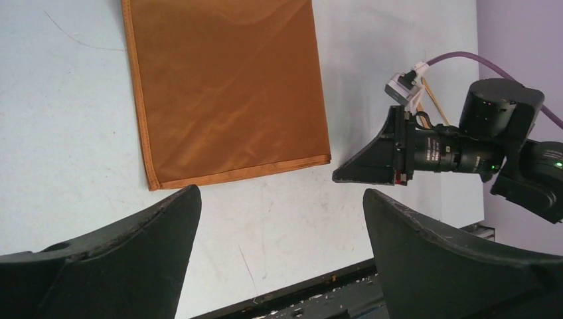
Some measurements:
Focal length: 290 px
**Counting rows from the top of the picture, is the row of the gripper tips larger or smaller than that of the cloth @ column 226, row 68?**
larger

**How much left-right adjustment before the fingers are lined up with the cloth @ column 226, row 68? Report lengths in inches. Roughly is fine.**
left 3 inches

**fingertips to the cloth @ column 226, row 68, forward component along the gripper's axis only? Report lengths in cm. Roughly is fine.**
24 centimeters

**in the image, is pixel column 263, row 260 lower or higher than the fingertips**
lower

